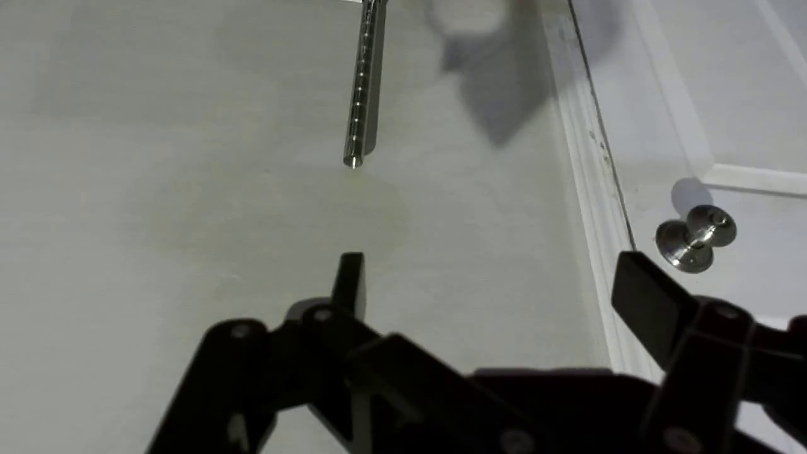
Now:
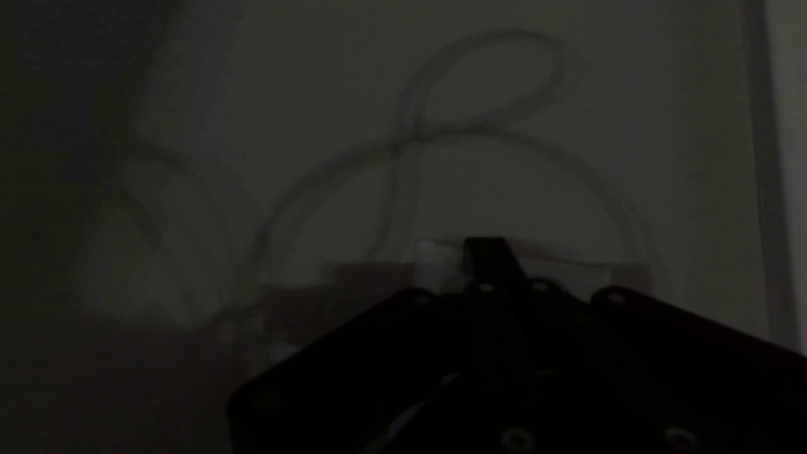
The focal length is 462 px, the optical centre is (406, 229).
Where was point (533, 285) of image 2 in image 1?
on the gripper
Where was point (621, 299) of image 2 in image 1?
on the gripper
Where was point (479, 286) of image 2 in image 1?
on the gripper
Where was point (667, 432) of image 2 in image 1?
on the gripper
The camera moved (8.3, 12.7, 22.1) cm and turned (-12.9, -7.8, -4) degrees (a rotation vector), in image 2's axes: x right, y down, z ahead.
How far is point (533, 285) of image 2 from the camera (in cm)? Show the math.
Match in image 1: it moves with the camera, so can't triangulate
Depth by eye ≈ 13.0 cm
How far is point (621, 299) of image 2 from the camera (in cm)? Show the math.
Match in image 1: it moves with the camera, so can't triangulate
Depth by eye ≈ 12.0 cm
